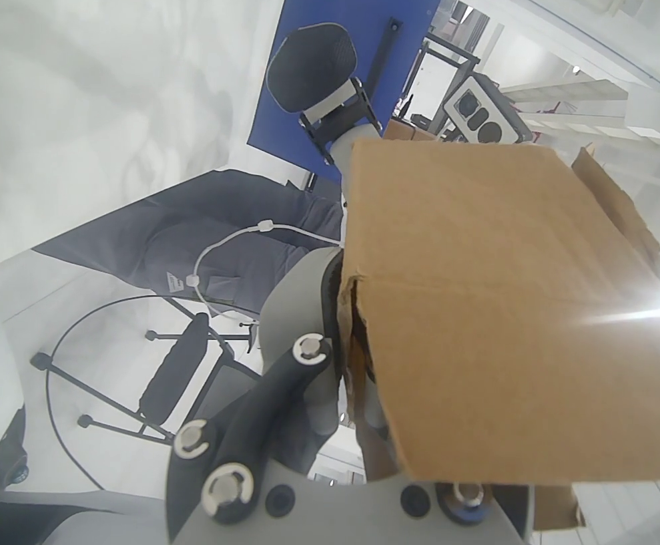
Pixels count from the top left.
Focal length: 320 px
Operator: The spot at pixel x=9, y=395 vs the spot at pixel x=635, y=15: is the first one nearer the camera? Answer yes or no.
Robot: yes
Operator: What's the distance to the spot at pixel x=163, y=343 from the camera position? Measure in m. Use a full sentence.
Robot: The z-distance from the camera to the spot at pixel x=163, y=343 is 2.17 m.
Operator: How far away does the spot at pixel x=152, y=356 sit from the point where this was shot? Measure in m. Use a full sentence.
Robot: The camera sees the spot at pixel x=152, y=356 at a depth of 2.09 m.
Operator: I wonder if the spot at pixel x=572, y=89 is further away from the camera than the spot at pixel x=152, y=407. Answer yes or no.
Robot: yes
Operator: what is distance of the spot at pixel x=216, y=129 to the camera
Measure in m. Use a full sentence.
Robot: The spot at pixel x=216, y=129 sits 0.40 m from the camera.
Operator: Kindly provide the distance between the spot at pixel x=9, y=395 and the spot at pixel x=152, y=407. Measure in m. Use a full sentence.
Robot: The real-world distance between the spot at pixel x=9, y=395 and the spot at pixel x=152, y=407 is approximately 0.80 m.
